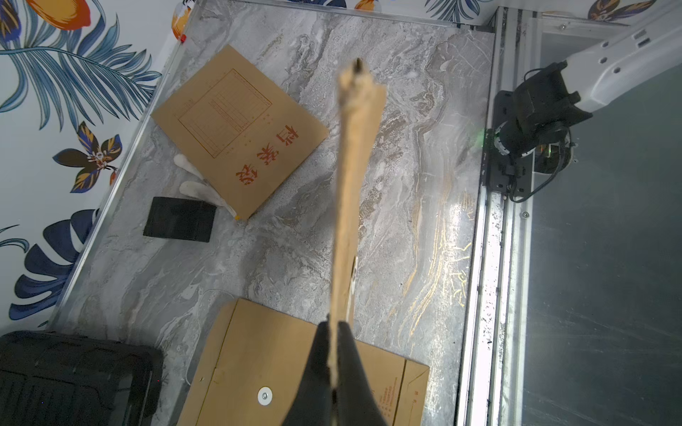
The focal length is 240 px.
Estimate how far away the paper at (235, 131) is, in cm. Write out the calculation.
Real span ≈ 23.5 cm
Endpoints: (197, 168), (281, 89)
Apparent span = √((281 − 197)² + (168 − 89)²) = 115 px
Distance = focal length × real span / apparent span = 240 × 23.5 / 115 = 49.0 cm
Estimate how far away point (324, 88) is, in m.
0.520
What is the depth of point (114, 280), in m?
0.451
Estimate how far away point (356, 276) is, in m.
0.424
